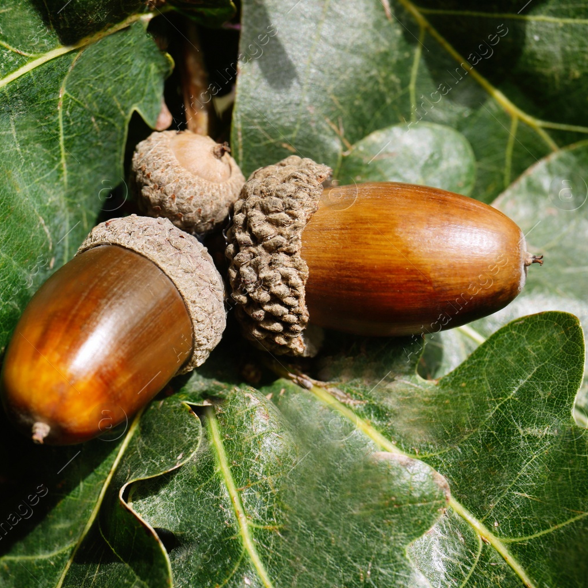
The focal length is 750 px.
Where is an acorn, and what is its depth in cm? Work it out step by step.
Position in the image: (364, 258)
Edge pixels: (226, 252), (541, 260)
Span in the image = √((541 - 226)² + (260 - 252)²) = 315 px
True span ≈ 3.1 cm
Depth = focal length · true span / span in the image = 750 · 3.1 / 315 = 7.4 cm
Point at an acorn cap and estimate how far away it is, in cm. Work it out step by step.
Position in the image: (274, 253)
Edge pixels: (268, 349), (281, 161)
Span in the image = √((281 - 268)² + (349 - 161)²) = 188 px
True span ≈ 1.9 cm
Depth = focal length · true span / span in the image = 750 · 1.9 / 188 = 7.6 cm
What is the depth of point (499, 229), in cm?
7.1
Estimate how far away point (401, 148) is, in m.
0.086
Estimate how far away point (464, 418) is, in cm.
7.6
